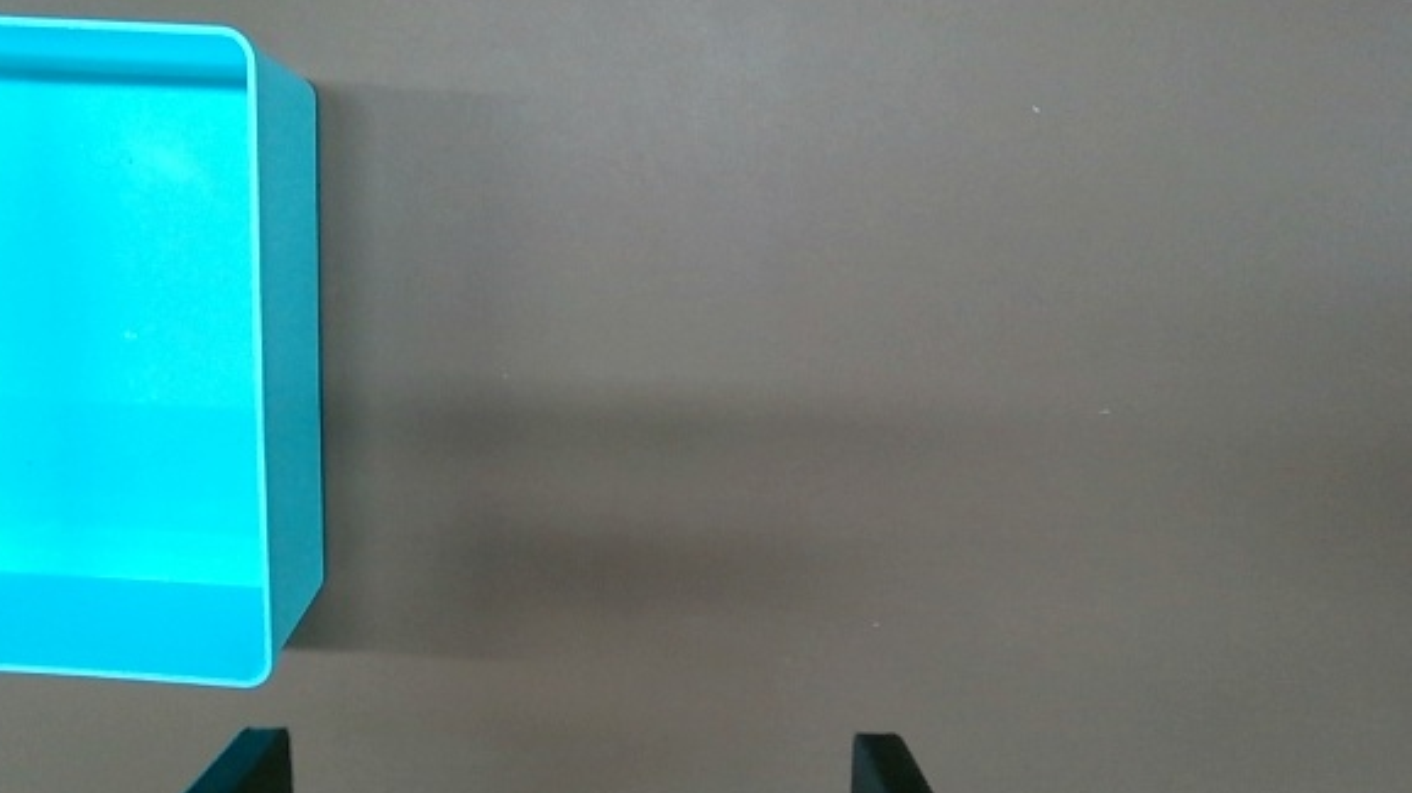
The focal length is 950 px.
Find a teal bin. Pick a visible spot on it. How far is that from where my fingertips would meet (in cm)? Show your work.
Where the fingertips would meet: at (576, 748), depth ≈ 16.4 cm
Teal bin: at (81, 209), depth ≈ 54.0 cm
Ahead = object depth - fingertip depth = 54.0 - 16.4 = 37.6 cm
Right of the fingertips ≈ -30.8 cm
Down from the fingertips ≈ -16.6 cm
Total distance = √(ahead² + right² + down²) = √(37.6² + (-30.8)² + (-16.6)²) = 51.4 cm
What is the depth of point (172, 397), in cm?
55.9
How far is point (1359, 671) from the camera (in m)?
0.57
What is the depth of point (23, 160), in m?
0.54
